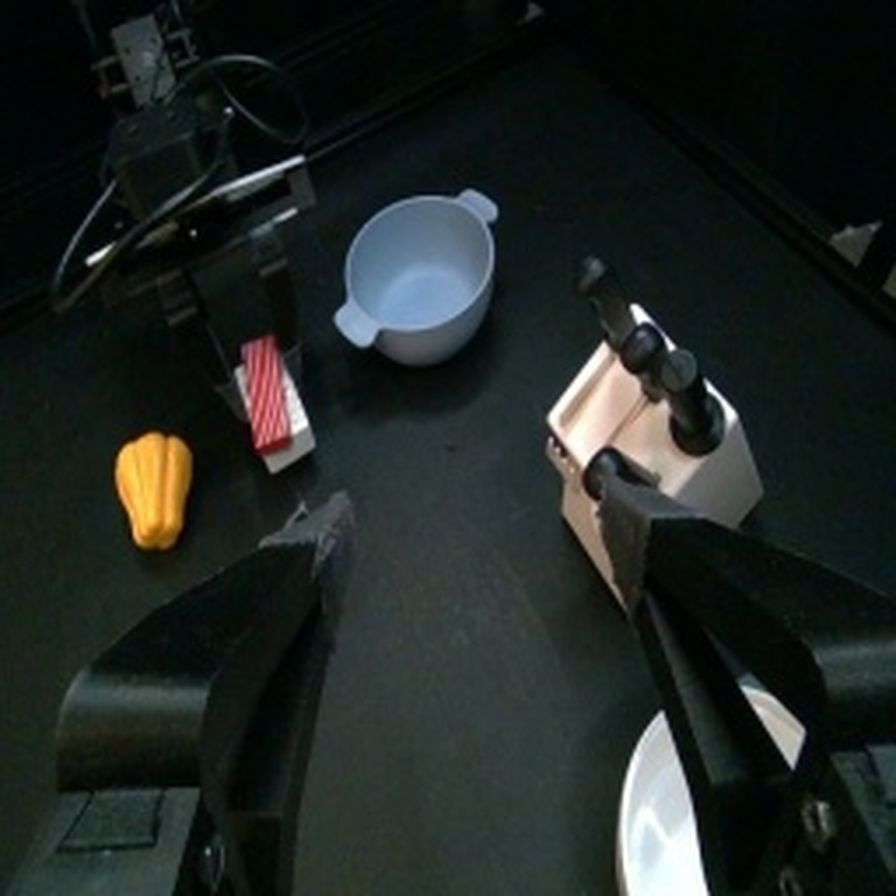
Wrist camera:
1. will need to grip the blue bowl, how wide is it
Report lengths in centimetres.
around 13.2 cm
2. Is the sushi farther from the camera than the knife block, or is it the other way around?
the sushi
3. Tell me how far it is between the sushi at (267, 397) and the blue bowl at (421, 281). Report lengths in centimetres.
around 17.2 cm
